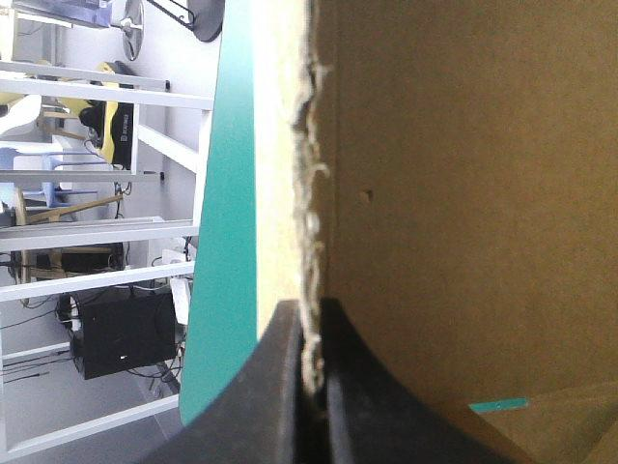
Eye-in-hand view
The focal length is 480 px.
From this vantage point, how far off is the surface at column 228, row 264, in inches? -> about 22.2 in
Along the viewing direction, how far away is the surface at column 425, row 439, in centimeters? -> about 6.2 cm
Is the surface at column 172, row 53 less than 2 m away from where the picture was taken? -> nope
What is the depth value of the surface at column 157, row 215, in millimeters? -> about 3385 mm
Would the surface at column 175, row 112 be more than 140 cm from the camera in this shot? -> yep
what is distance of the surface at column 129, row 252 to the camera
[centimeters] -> about 353.0 cm
